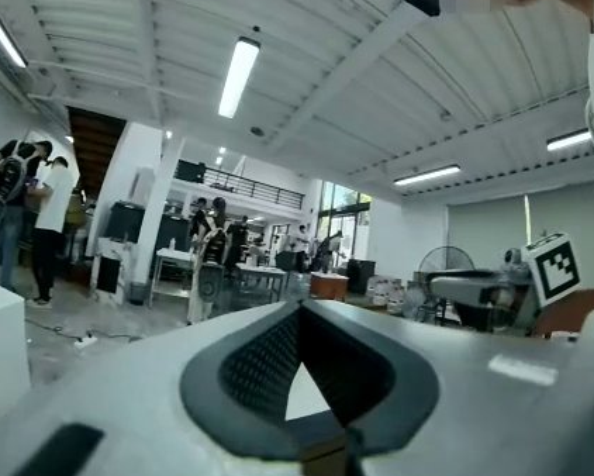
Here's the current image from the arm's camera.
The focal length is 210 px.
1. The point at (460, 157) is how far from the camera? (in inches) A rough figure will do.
It's about 110 in away.
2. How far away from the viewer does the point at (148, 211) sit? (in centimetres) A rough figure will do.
Roughly 269 cm from the viewpoint.
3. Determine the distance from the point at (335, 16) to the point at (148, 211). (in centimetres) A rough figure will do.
About 326 cm apart.
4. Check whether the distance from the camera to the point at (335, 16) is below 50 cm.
Nope
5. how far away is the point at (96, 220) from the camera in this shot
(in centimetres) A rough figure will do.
I'd estimate 244 cm.
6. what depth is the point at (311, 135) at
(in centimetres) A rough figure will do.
About 303 cm.
